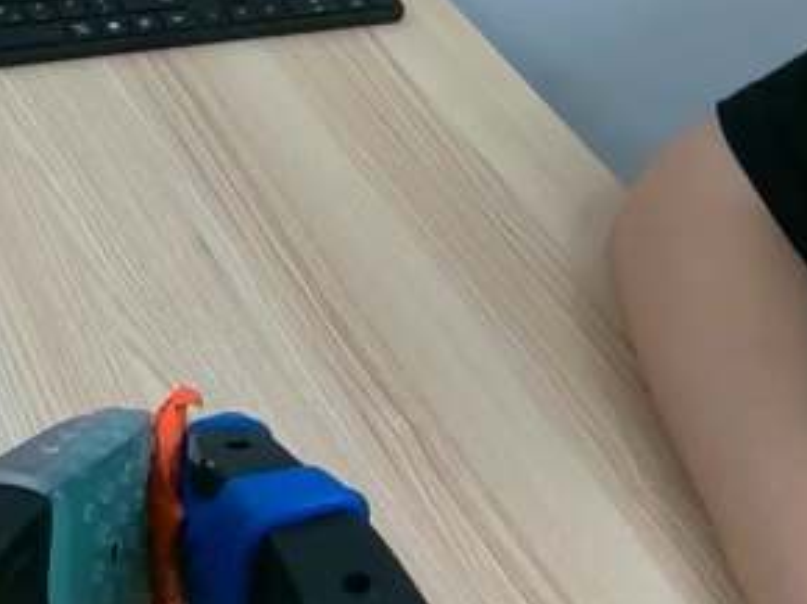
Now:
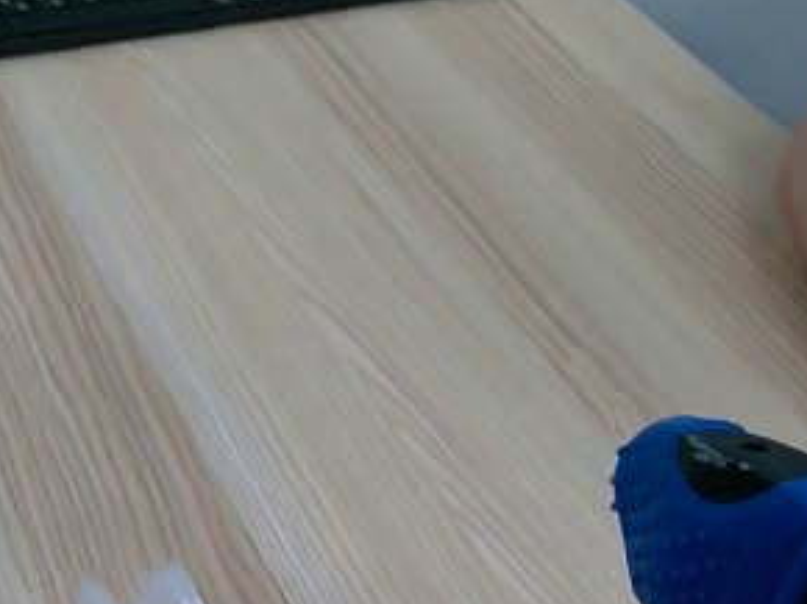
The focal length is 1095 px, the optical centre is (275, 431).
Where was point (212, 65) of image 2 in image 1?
[67, 98]
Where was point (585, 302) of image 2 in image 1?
[405, 359]
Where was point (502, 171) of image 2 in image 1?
[342, 220]
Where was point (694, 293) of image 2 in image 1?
[512, 353]
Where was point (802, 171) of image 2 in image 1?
[626, 236]
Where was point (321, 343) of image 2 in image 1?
[140, 397]
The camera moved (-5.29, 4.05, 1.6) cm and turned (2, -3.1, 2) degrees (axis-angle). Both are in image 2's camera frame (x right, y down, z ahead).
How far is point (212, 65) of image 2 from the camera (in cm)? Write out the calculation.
Match in image 1: (67, 98)
Lens distortion: small
Without the rotation = (67, 98) rotated by (-2, 3.1, -2) degrees = (119, 148)
Disparity in x = 119 - 212 = -93 px
Pixels from centre = 119 - 275 = -156 px
Depth = (focal length * move right - pixels from centre * move ahead) / disparity = (1095 * (-5.29) - (-156) * 1.6) / (-93) = (-5792.55 - (-249.6)) / (-93) = -5542.95 / (-93) = 59.6 cm
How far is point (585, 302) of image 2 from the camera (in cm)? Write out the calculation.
Match in image 1: (405, 359)
Lens distortion: small
Without the rotation = (405, 359) rotated by (-2, 3.1, -2) degrees = (463, 391)
Disparity in x = 463 - 585 = -122 px
Pixels from centre = 463 - 275 = 188 px
Depth = (focal length * move right - pixels from centre * move ahead) / disparity = (1095 * (-5.29) - 188 * 1.6) / (-122) = (-5792.55 - 300.8) / (-122) = -6093.35 / (-122) = 49.9 cm
